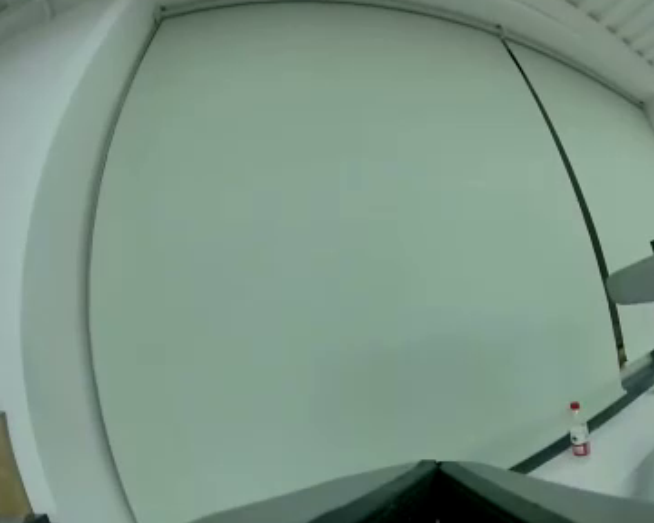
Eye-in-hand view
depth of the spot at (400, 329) 65.8 cm
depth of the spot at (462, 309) 68.0 cm
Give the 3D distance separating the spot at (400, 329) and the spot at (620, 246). 118.9 cm
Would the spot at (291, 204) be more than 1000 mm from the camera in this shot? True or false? false
